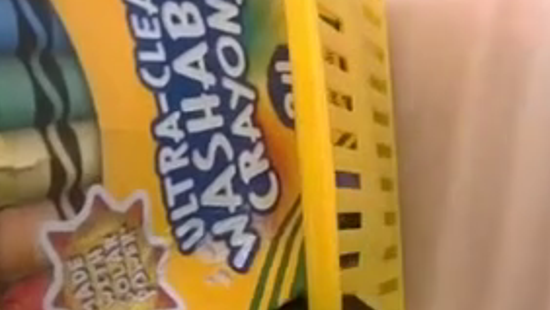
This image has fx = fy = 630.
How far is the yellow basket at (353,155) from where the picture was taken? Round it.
From where the picture was taken, the yellow basket at (353,155) is about 11 centimetres away.
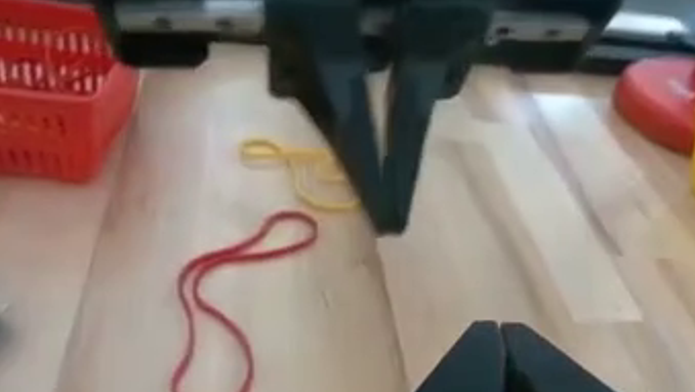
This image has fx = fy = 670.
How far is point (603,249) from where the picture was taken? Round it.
From where the picture was taken, point (603,249) is about 38 centimetres away.
